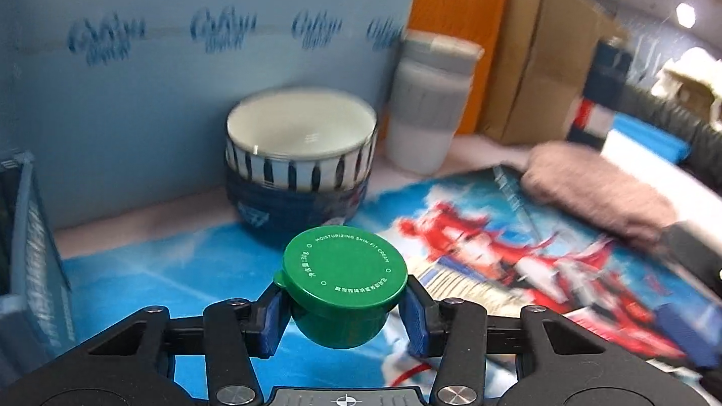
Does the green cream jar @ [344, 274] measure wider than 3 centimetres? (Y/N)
Y.
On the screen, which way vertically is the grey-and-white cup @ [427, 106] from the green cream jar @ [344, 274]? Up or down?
up
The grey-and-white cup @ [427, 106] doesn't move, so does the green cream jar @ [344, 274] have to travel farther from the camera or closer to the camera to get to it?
farther
